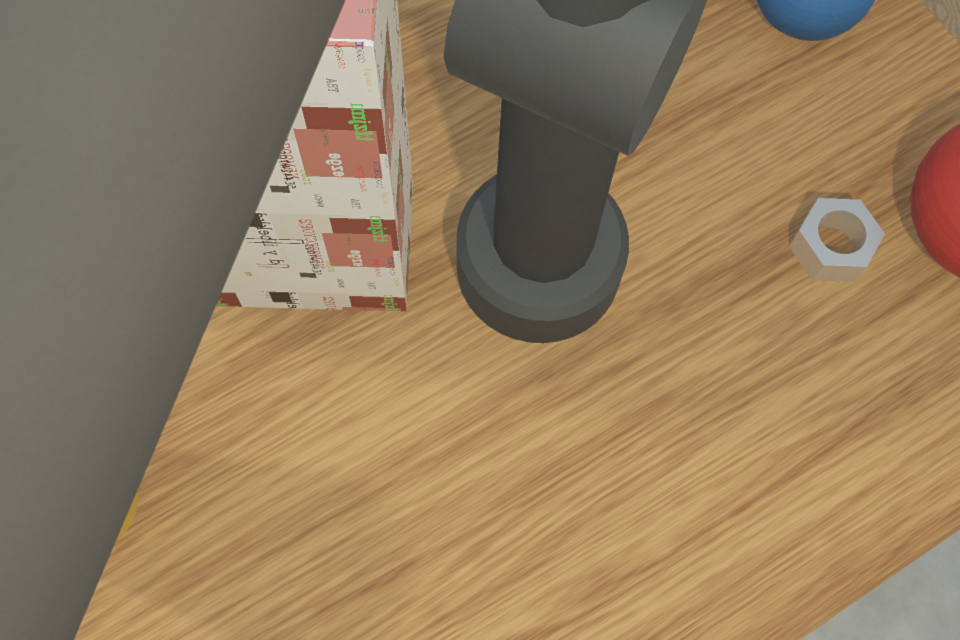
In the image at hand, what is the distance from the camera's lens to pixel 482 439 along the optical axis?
0.46 meters

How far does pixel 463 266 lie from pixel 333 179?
0.326 ft

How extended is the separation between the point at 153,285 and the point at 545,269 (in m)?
0.35

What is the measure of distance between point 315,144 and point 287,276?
110 mm

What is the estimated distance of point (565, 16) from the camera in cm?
29.8

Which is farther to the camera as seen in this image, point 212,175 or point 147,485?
point 147,485

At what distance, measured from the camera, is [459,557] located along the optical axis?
0.45 meters

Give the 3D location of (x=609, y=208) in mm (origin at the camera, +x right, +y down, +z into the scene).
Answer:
(54, -46, 464)

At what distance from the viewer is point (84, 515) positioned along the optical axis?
0.10 metres

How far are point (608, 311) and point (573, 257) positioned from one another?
0.191ft

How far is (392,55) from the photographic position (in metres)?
0.36

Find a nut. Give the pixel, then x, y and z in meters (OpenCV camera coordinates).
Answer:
[849, 224], at (0.163, -0.042, 0.493)

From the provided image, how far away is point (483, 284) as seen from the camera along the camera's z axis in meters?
0.45

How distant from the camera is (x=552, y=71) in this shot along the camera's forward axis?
1.004 feet

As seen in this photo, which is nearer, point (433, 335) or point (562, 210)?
point (562, 210)

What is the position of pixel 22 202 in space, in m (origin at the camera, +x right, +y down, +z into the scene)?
(-0.035, -0.009, 0.085)

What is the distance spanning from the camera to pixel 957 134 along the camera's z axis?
459 mm

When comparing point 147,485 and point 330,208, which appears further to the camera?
point 147,485
